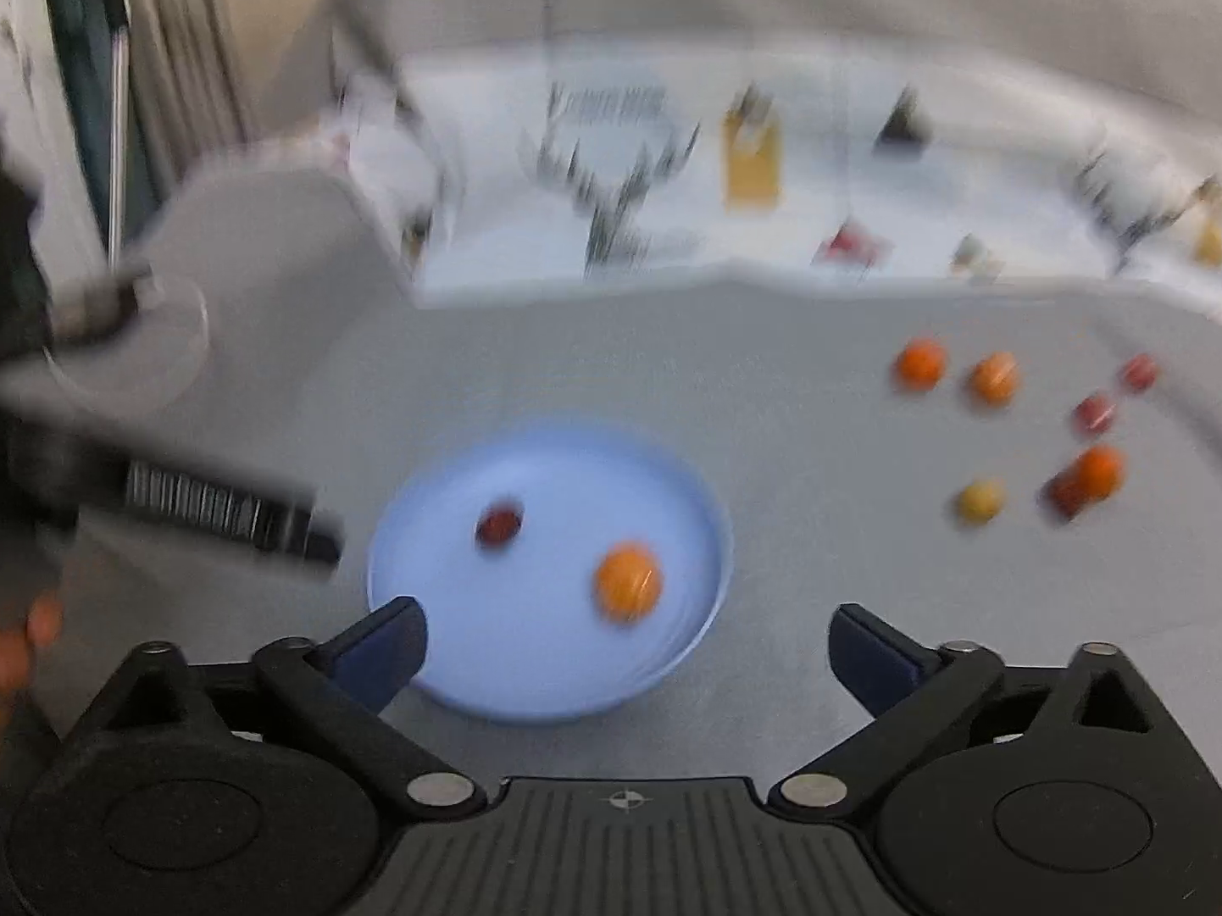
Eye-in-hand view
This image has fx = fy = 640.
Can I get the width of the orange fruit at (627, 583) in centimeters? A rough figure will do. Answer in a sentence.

I'd estimate 3 centimetres.

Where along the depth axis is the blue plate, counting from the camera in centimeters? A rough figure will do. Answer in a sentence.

I'd estimate 32 centimetres.

